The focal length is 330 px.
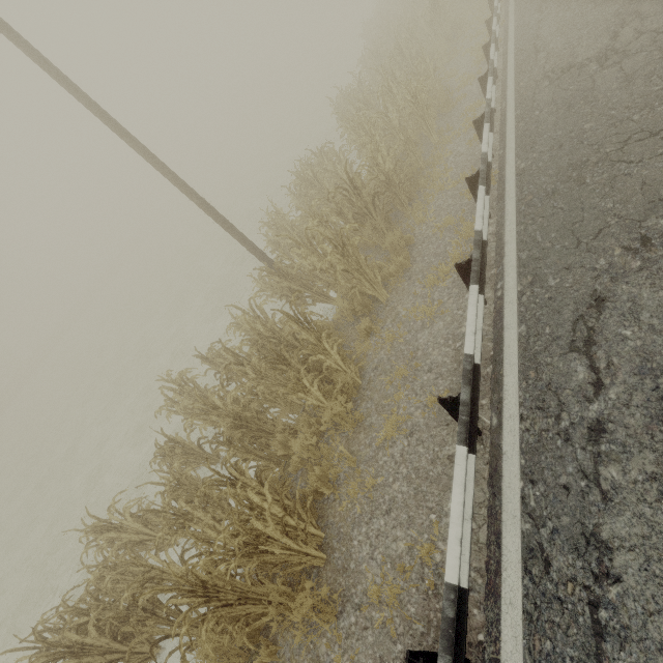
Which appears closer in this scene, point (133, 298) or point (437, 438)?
point (437, 438)

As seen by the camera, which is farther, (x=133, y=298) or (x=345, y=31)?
(x=345, y=31)

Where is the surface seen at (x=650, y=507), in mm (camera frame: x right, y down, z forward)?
(2500, 1378, 2602)

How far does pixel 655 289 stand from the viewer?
3.46 metres

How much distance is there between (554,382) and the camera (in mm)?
3586

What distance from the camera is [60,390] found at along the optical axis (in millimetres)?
27578

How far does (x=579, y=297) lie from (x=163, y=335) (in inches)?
709

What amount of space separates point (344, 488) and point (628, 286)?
423cm

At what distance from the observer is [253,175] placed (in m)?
29.2

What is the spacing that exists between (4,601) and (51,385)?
26782 mm

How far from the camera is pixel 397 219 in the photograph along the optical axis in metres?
8.13

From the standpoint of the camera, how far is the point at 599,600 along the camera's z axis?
2.50 m

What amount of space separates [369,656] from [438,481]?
1.85 metres

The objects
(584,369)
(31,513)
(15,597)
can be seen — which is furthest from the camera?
(31,513)

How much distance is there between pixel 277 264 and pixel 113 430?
36.8 ft

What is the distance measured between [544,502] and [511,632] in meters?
1.07

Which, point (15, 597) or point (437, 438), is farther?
point (15, 597)

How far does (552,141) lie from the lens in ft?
19.3

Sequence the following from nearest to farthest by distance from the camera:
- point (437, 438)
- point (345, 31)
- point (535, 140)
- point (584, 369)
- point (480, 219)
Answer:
point (584, 369)
point (437, 438)
point (480, 219)
point (535, 140)
point (345, 31)

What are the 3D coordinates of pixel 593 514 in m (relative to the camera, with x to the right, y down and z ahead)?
(2.20, 1.54, 2.79)

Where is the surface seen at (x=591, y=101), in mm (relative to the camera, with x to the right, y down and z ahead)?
(4565, -4055, 5832)
